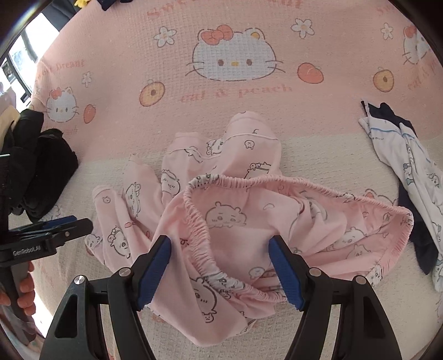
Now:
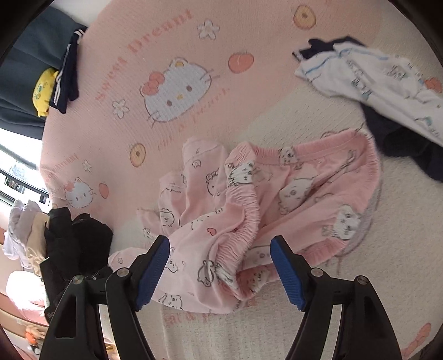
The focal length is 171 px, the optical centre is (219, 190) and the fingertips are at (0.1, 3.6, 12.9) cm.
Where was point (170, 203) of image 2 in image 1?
[183, 170]
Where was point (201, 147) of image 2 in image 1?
[260, 129]
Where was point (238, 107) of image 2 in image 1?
[294, 112]
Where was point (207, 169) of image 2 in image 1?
[256, 156]
